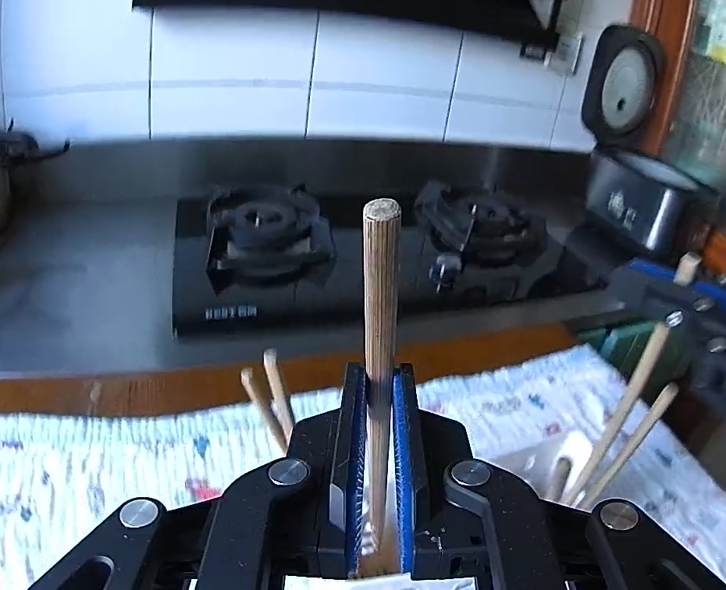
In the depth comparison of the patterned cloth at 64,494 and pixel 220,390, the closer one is the patterned cloth at 64,494.
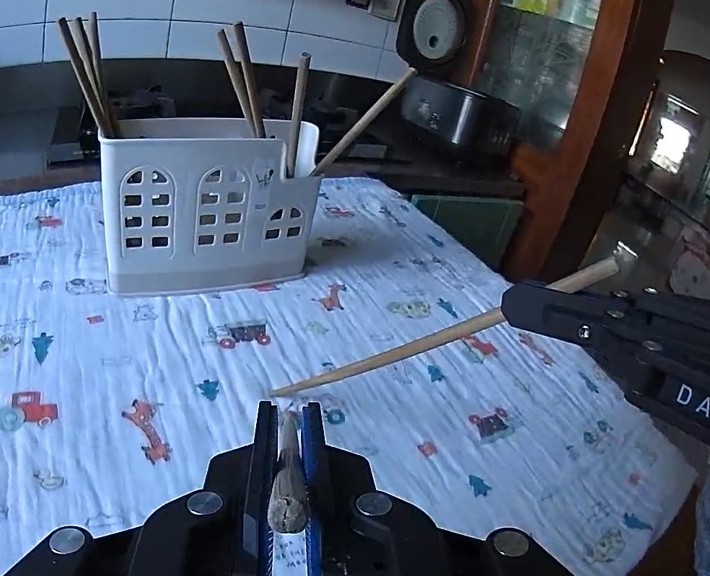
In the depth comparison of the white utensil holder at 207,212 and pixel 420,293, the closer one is the white utensil holder at 207,212.
